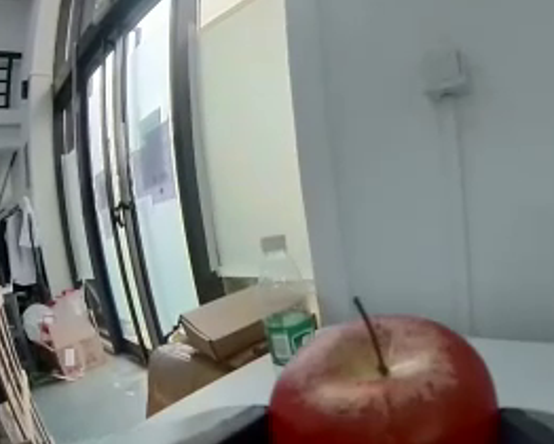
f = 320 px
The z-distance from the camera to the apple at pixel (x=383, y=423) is 6.2 cm.
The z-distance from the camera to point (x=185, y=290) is 183.7 cm.
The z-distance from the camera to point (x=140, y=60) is 195.2 cm.
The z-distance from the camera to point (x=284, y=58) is 119.1 cm.
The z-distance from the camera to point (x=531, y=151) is 42.7 cm.
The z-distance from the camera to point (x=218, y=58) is 146.9 cm.
